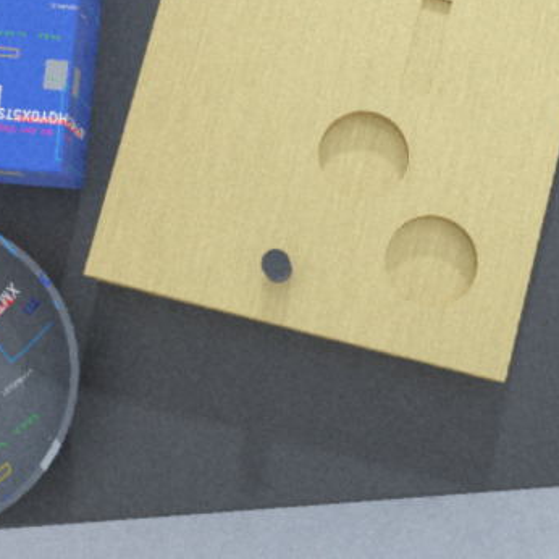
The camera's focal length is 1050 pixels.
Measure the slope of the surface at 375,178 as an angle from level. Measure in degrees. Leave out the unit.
0
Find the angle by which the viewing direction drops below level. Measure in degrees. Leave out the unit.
85
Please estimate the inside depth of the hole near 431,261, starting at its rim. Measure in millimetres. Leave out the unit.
10
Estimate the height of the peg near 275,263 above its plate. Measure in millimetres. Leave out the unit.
25
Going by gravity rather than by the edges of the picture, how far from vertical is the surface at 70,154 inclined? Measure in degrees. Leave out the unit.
1
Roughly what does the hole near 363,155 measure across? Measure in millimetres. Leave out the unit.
38
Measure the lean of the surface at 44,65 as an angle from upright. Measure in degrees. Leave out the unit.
90
